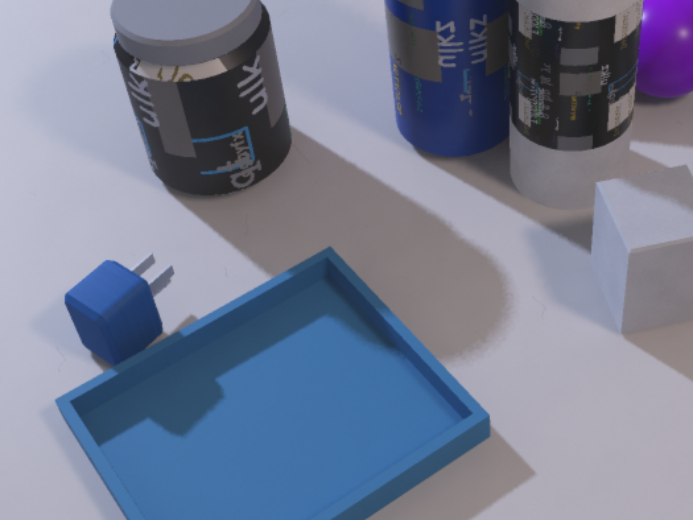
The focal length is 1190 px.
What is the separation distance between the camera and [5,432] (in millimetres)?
530

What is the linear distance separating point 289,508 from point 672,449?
16.0 cm

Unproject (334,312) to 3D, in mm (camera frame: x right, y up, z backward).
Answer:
(-5, -24, -552)

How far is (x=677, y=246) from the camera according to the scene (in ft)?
1.605

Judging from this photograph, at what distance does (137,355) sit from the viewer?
0.531 metres

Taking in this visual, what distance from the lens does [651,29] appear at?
1.946ft

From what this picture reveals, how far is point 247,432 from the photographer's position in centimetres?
51.2

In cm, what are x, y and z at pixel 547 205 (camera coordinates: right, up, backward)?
(10.0, 2.7, -58.5)

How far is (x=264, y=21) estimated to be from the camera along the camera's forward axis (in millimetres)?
574

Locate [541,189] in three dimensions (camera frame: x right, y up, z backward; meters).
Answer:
(0.096, 0.035, -0.579)

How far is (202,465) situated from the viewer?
50.4cm

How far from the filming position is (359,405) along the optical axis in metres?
0.515

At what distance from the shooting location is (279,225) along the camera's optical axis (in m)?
0.598
